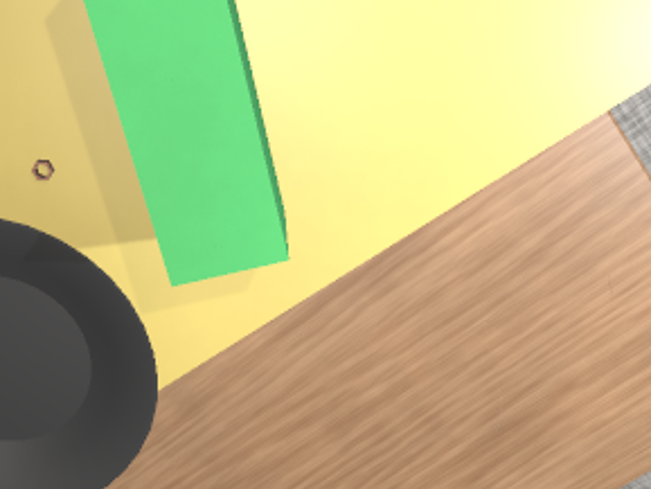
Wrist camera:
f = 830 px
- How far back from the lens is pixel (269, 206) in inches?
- 14.6 inches
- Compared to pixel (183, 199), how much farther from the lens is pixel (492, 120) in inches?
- 2.9 inches
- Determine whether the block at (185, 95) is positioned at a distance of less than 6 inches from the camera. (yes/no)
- no
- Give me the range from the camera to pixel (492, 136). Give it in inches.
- 17.5 inches
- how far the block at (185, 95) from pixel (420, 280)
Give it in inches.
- 7.1 inches
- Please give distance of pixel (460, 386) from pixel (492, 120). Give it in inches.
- 6.1 inches
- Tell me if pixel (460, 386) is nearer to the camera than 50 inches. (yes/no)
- yes
